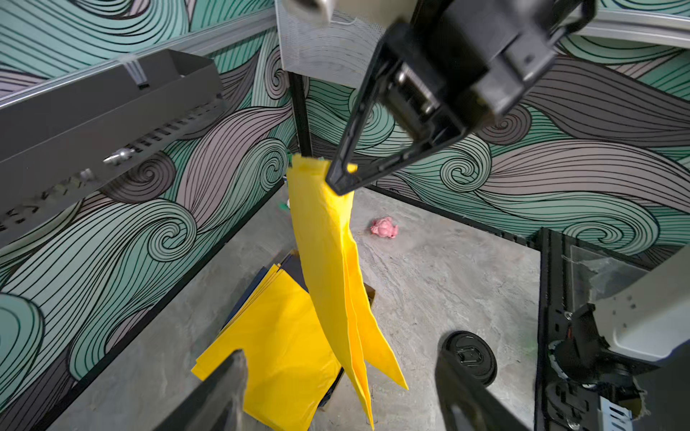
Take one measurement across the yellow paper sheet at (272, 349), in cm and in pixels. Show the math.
Real span ≈ 19.4 cm
Edge pixels: (234, 318), (325, 392)
Span in the image = √((325 − 234)² + (392 − 318)²) = 117 px
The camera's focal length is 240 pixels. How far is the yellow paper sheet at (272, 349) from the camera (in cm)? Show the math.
Distance from the camera = focal length × real span ÷ span in the image = 240 × 19.4 ÷ 117 = 39.8 cm
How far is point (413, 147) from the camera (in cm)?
13.7
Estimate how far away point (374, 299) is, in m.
0.526
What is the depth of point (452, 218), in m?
0.680
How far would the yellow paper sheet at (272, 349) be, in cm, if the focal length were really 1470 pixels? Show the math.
Distance from the camera = focal length × real span ÷ span in the image = 1470 × 19.4 ÷ 117 = 243.7 cm
